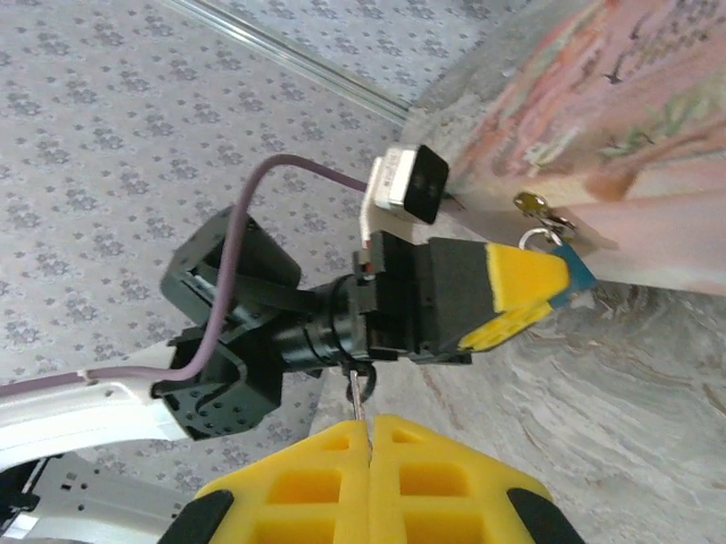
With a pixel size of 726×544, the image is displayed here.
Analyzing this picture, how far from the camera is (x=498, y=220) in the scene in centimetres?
26.8

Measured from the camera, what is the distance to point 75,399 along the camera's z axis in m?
0.30

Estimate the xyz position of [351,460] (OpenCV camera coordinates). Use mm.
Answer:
(-2, 31, 72)

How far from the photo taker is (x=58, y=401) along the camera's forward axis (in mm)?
297

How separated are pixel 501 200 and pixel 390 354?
0.10 meters

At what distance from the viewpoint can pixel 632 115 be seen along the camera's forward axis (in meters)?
0.18

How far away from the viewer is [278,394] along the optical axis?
0.27 meters

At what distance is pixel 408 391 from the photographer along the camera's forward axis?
51.6 cm

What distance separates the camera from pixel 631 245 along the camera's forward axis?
0.655ft

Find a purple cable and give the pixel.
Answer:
(244, 210)

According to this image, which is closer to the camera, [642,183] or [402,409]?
[642,183]

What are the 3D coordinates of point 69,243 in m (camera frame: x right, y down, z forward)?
(-0.479, -0.046, 0.711)

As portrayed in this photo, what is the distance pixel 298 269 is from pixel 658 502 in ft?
0.80

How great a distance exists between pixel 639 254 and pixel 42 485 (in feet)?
1.56

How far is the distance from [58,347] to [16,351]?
5.5 centimetres

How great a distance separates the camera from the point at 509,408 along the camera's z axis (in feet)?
1.19

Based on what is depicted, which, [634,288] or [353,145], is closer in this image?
[634,288]

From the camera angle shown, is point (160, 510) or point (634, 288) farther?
point (160, 510)

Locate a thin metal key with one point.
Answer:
[356,394]
